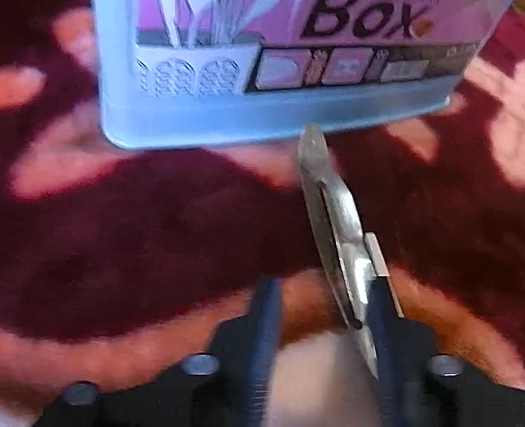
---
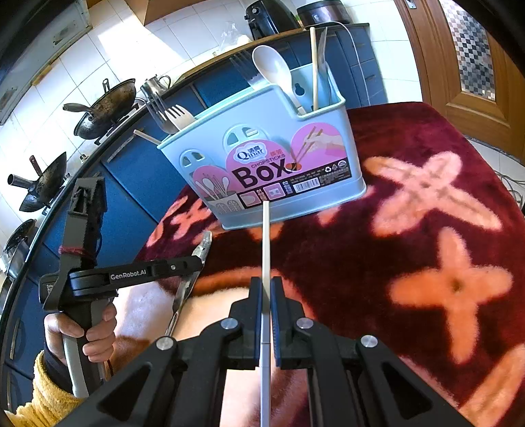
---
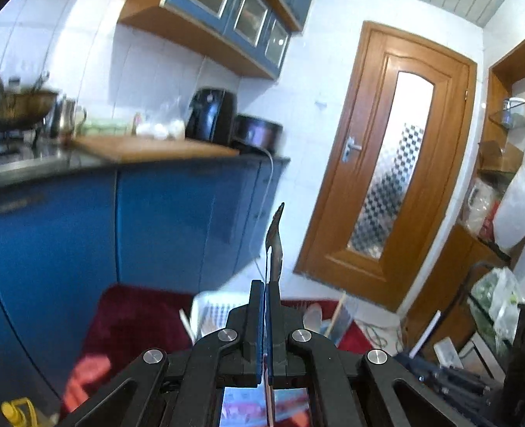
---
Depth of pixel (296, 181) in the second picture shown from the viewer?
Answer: 20.4 cm.
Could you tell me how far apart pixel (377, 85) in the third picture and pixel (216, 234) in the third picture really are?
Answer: 133.9 cm.
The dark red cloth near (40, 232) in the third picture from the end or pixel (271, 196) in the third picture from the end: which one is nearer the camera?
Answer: The dark red cloth near (40, 232) in the third picture from the end.
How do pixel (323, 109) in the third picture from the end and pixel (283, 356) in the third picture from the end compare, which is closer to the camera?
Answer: Pixel (283, 356) in the third picture from the end.
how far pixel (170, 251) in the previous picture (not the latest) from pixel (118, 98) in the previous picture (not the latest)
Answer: 68.0 cm.
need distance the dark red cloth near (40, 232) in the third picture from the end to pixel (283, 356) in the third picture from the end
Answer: 9.3 cm.
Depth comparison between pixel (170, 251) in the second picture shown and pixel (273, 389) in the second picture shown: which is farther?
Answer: Pixel (170, 251) in the second picture shown.
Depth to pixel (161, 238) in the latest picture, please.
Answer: 75.4 cm.
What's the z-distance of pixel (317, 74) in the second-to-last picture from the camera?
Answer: 17.0 cm.
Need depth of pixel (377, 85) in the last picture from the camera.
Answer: 126.1 cm.
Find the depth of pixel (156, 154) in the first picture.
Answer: 16.0 cm.
